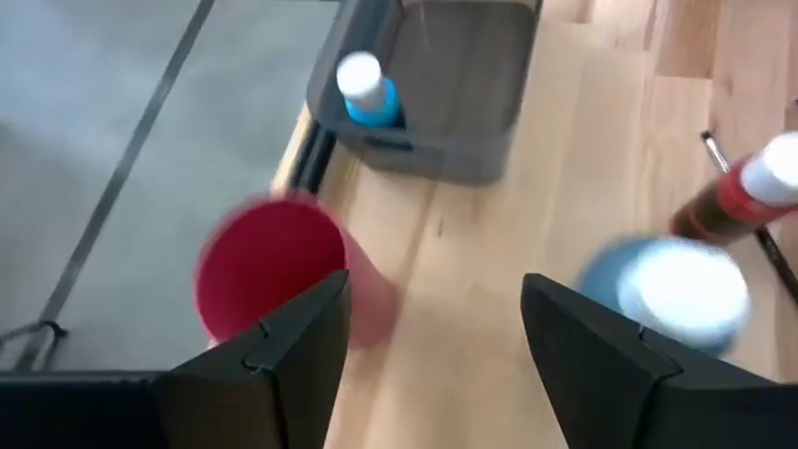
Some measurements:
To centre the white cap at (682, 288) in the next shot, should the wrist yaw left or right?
right
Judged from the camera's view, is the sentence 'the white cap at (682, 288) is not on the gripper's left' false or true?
true
